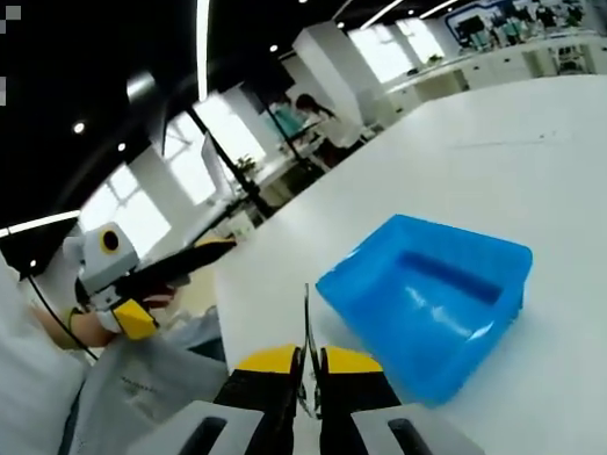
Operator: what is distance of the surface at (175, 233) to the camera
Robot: 4.02 m
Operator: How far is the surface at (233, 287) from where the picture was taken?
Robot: 0.50 m
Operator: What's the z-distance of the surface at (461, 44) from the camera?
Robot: 3.37 m
